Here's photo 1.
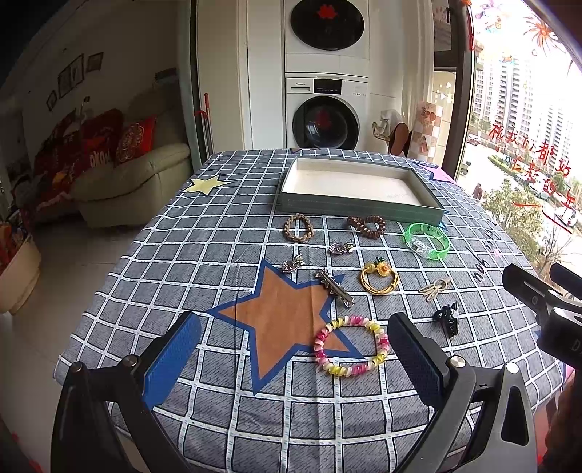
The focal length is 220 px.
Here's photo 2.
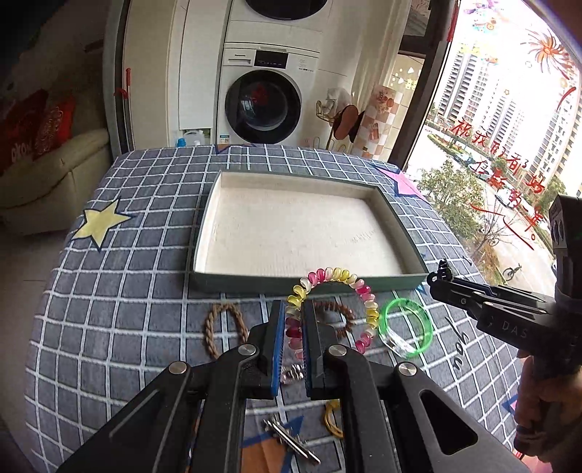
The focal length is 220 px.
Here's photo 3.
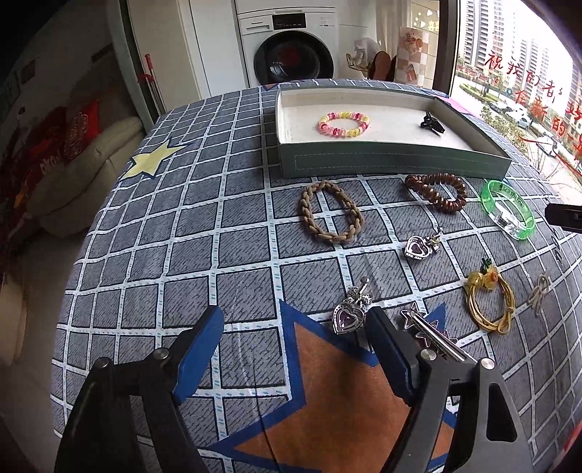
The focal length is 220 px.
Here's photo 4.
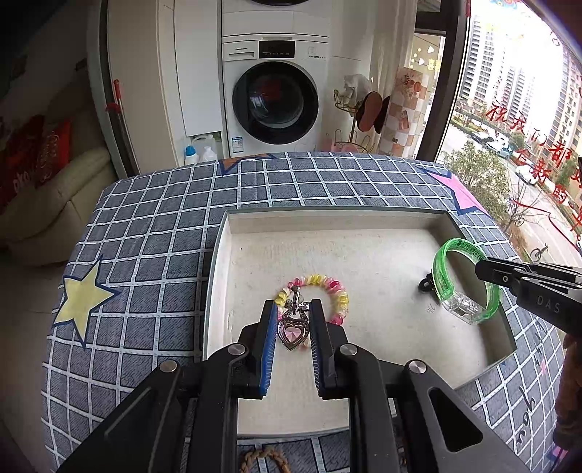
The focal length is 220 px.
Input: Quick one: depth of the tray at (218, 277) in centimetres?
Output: 19.4 cm
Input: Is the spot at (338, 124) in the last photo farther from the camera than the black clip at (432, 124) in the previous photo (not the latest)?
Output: yes
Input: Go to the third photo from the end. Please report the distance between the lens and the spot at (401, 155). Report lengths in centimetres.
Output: 116.1 cm
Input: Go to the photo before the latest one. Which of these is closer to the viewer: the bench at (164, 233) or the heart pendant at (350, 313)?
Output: the heart pendant
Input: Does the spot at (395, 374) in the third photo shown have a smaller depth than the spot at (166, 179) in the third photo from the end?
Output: yes
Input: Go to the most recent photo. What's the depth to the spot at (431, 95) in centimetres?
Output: 79.6 cm
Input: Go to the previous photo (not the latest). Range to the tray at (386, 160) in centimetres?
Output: 17.9 cm
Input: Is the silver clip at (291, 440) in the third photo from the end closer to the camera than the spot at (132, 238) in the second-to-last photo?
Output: yes
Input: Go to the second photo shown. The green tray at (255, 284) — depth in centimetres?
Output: 22.1 cm
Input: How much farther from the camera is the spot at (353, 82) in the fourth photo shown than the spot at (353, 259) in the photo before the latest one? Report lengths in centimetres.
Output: 81.5 cm
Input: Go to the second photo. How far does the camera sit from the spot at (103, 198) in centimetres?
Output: 29.4 cm
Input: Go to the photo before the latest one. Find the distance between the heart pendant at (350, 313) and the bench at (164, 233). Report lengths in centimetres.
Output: 16.3 cm
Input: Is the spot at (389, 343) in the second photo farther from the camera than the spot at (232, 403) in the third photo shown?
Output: yes
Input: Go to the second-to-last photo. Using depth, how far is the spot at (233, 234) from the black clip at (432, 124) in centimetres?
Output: 30.2 cm
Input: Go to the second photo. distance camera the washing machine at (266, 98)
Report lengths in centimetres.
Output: 108.7 cm
